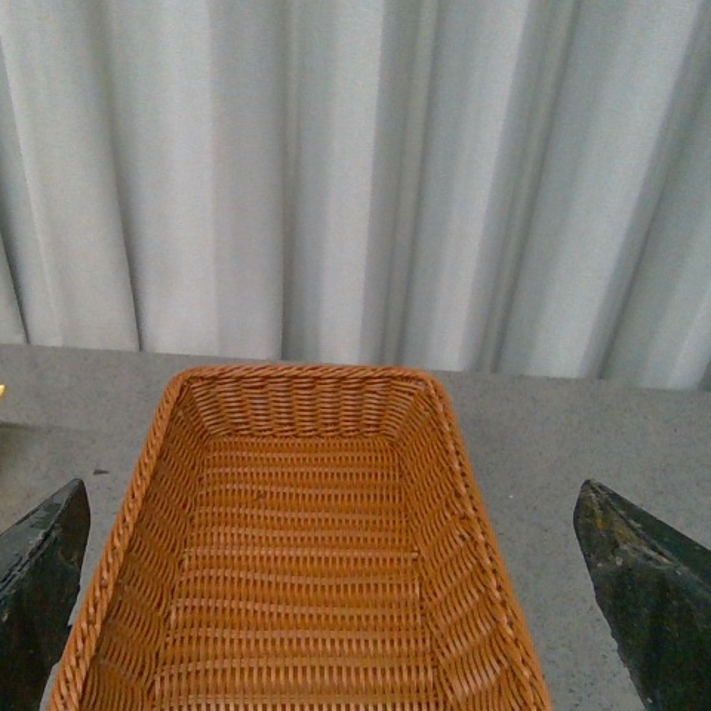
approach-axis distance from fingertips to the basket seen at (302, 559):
223 mm
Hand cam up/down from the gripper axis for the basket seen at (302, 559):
down
